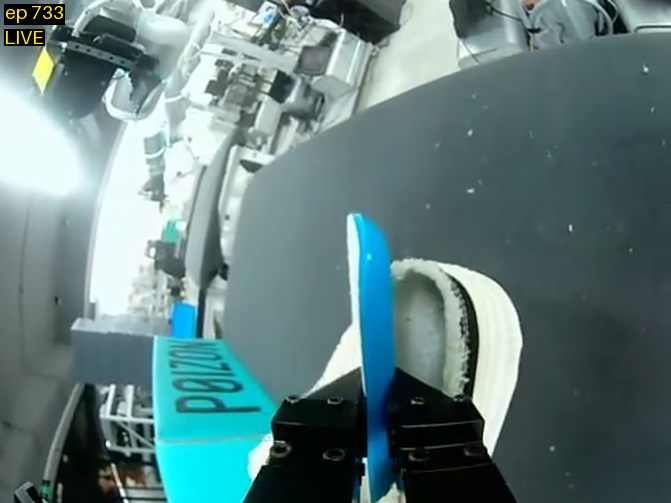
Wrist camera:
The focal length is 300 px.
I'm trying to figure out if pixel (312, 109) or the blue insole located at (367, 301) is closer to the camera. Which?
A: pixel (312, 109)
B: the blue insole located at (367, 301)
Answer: B
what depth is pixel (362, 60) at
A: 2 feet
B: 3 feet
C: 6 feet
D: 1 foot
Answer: C
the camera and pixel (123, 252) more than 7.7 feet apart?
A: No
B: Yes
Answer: B
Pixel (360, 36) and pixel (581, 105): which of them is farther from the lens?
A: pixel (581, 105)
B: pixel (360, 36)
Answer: B
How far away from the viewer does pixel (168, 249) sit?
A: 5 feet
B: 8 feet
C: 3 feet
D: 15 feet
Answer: D
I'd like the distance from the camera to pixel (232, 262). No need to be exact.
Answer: 2 feet.
